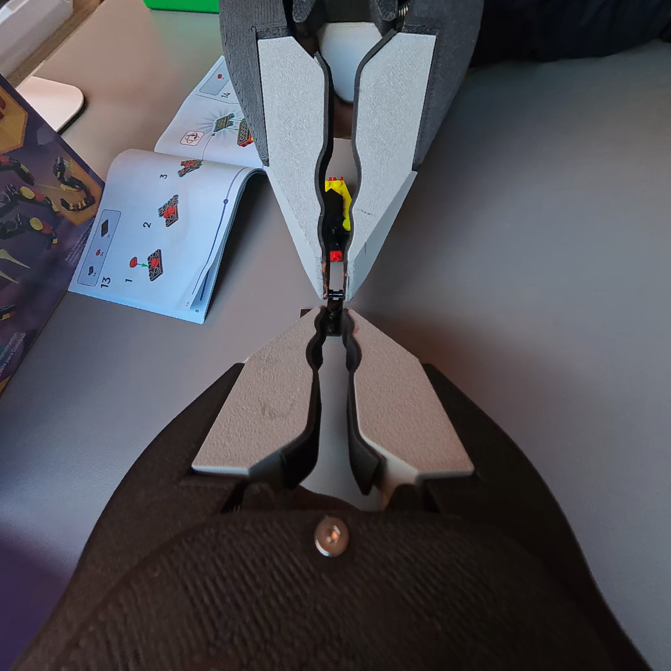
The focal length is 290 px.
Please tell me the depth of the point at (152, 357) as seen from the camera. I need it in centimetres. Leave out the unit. 17.3
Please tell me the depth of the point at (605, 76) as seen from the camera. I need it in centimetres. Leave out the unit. 23.3
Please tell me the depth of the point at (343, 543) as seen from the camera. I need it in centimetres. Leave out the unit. 5.0
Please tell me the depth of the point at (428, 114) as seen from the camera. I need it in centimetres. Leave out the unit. 10.8
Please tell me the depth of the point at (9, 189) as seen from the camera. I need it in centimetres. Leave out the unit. 15.3
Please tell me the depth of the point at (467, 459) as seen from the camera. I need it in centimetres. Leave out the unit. 6.6
